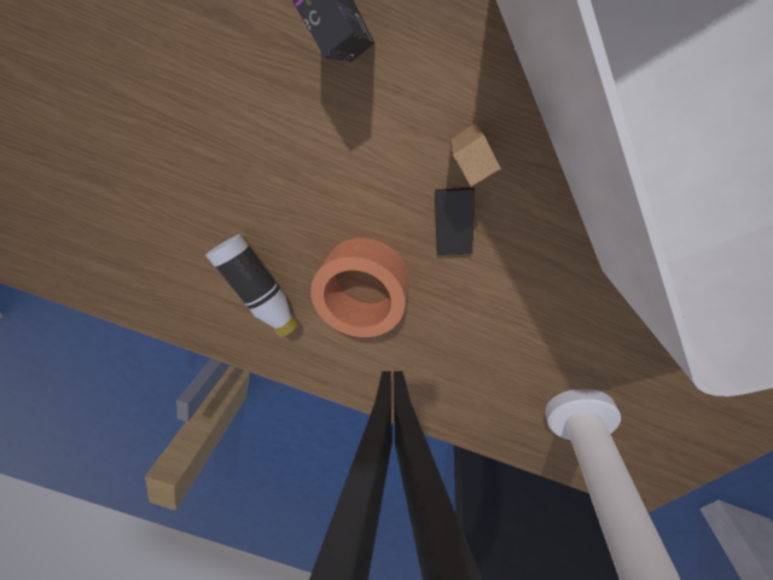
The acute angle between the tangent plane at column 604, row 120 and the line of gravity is 0°.
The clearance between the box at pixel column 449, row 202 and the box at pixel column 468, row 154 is 2 centimetres.
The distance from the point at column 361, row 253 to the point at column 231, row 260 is 15 centimetres.
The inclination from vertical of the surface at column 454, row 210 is 90°.
